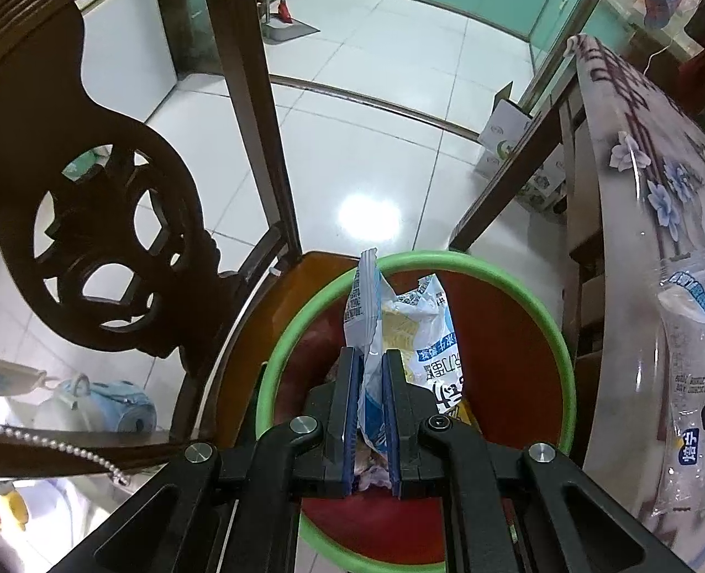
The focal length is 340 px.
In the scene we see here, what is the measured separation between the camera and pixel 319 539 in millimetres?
168

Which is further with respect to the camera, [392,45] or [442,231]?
[392,45]

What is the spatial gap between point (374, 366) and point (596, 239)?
285 millimetres

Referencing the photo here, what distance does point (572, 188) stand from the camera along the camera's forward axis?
34.6 cm

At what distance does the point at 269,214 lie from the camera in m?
0.431

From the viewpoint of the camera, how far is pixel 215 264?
32.9cm

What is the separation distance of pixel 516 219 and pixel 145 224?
49.98 inches

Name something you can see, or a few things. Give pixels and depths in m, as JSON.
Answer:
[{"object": "carved wooden chair", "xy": [96, 213], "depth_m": 0.173}]

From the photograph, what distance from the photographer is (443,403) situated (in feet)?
0.501

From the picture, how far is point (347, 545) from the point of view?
180mm

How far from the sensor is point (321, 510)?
207mm

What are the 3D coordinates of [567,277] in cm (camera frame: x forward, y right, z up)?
(33.1, 24.5, 0.7)

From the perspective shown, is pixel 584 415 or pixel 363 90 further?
pixel 363 90

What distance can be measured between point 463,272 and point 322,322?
11.1cm

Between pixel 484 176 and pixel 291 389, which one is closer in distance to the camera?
pixel 291 389

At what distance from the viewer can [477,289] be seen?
256mm

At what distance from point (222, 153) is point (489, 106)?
118.6cm

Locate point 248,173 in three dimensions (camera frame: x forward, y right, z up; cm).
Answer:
(105.2, -35.1, 37.2)
